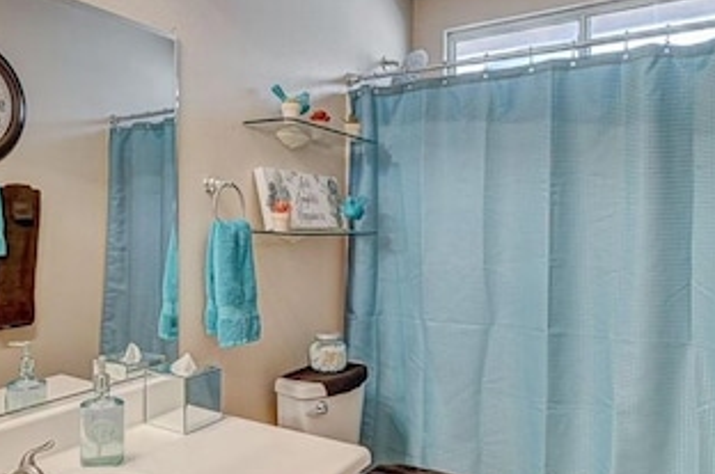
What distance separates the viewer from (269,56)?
2.01 meters

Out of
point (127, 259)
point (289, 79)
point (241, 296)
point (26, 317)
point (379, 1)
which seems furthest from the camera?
point (379, 1)

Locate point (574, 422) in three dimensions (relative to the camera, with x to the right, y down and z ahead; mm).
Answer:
(690, 617, 2211)

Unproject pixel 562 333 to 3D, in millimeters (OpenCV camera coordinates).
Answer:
(660, 321, 2220)

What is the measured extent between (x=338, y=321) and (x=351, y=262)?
0.25m

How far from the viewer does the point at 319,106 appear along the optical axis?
2.33m

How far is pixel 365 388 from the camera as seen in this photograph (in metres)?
2.47

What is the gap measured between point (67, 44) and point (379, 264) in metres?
1.53

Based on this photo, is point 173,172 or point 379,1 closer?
point 173,172

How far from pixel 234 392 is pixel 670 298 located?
1.38 m

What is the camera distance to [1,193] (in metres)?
1.10

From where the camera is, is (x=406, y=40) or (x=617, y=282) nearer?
(x=617, y=282)

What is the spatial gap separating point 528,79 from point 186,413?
1.64 m

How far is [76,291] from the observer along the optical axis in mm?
1280

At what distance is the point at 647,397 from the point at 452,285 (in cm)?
68

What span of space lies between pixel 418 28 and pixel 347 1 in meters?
0.66

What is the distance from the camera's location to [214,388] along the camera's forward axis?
4.87ft

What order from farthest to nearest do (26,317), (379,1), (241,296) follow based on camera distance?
(379,1), (241,296), (26,317)

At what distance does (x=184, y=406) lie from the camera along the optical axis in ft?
4.64

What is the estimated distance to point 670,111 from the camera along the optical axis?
6.90ft

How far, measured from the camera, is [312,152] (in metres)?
2.29

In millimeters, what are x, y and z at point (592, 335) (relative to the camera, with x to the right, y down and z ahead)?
(740, 321, 2185)
